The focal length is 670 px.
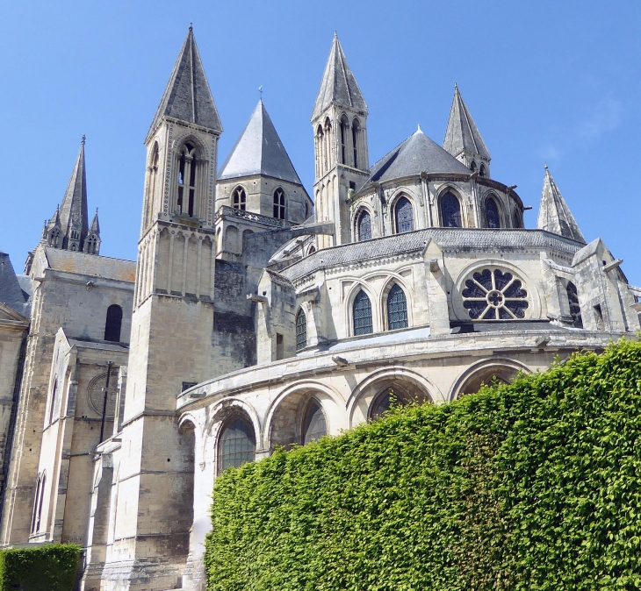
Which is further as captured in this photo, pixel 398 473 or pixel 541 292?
pixel 541 292

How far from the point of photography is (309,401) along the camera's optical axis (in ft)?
61.8

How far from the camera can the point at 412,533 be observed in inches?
439

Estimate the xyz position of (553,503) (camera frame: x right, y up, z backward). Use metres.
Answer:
(3.28, -2.94, -9.38)

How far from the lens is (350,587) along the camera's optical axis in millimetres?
11969

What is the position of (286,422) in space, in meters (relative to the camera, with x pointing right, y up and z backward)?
(-0.96, -3.61, -18.95)

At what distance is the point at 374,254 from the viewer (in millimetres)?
25281

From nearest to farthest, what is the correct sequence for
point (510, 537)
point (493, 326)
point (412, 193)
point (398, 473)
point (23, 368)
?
point (510, 537) → point (398, 473) → point (493, 326) → point (412, 193) → point (23, 368)

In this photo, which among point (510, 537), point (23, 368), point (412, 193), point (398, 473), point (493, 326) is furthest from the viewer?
point (23, 368)

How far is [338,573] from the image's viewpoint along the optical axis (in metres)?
12.2

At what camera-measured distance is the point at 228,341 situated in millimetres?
25594

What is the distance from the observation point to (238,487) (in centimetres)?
1572

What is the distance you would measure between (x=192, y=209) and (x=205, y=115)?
4511mm

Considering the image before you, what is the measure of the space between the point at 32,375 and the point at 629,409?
105 ft

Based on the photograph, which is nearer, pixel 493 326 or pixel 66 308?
pixel 493 326

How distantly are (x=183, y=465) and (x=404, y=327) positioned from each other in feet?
29.4

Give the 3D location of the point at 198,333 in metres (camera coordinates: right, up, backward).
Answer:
(-4.55, -1.43, -24.92)

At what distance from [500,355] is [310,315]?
965 centimetres

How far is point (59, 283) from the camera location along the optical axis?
3600 cm

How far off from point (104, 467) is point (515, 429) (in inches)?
771

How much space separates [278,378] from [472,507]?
9136 mm

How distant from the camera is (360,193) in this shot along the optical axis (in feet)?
101

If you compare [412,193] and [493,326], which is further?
[412,193]
